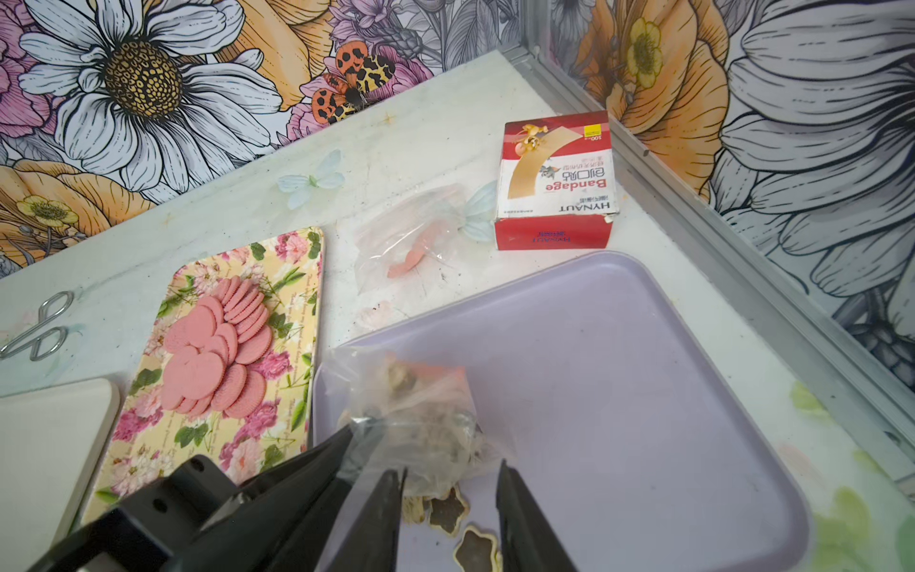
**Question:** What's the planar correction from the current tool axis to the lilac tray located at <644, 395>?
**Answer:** 0.143 meters to the right, 0.078 meters down

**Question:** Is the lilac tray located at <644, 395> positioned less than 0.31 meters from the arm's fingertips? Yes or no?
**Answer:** Yes

